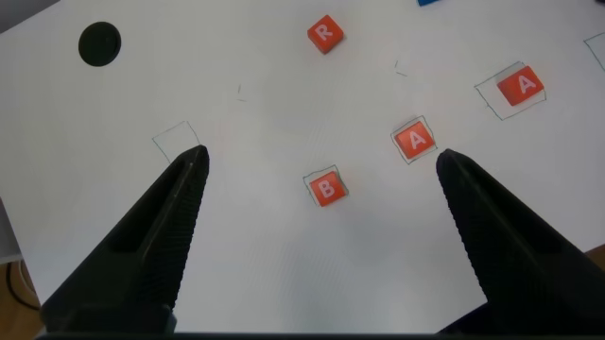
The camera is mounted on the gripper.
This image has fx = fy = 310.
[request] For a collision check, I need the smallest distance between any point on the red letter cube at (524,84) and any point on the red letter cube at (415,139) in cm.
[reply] 9
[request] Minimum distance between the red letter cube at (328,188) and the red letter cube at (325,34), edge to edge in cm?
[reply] 13
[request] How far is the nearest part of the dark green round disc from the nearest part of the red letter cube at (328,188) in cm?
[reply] 29
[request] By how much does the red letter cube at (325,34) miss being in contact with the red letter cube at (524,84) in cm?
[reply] 18
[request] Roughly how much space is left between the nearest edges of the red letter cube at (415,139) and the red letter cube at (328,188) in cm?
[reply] 7
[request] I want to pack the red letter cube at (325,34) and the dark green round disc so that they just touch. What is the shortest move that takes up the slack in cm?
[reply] 24
